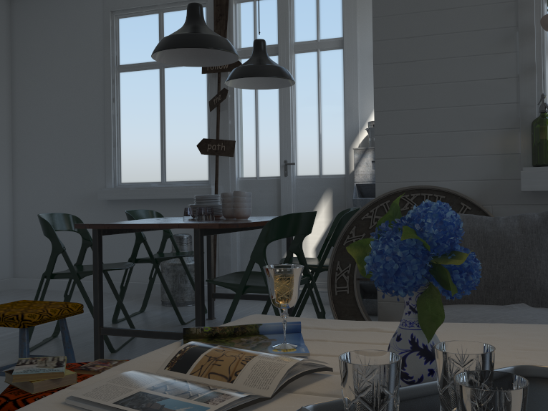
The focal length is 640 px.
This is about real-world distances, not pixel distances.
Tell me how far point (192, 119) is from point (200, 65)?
2162 millimetres

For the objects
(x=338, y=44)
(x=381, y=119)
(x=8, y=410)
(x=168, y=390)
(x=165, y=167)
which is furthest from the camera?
(x=165, y=167)

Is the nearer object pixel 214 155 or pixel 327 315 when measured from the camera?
pixel 327 315

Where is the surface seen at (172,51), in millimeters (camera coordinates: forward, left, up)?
(4935, 780, 1196)

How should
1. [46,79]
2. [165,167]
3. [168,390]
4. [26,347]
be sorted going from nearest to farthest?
[168,390]
[26,347]
[165,167]
[46,79]

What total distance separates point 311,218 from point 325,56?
3.15m

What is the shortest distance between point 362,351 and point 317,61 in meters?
5.88

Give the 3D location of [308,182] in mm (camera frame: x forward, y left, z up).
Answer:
(6662, -363, 245)

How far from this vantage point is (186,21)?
185 inches

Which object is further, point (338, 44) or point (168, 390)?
point (338, 44)

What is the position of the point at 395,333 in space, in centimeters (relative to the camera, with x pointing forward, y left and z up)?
(120, -23, -24)

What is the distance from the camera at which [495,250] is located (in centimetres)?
307

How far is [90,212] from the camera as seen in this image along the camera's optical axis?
769 cm

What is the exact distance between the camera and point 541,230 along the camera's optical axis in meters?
3.04

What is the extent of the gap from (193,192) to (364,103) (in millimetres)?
2085

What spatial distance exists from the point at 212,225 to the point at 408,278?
2.88 m

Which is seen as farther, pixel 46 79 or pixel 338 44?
pixel 46 79

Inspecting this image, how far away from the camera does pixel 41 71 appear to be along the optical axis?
794 centimetres

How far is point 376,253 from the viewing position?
3.69 ft

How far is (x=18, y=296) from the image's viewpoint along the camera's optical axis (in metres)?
7.47

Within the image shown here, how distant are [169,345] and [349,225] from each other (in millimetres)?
2471

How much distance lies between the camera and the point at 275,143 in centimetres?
682

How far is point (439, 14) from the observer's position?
12.4ft
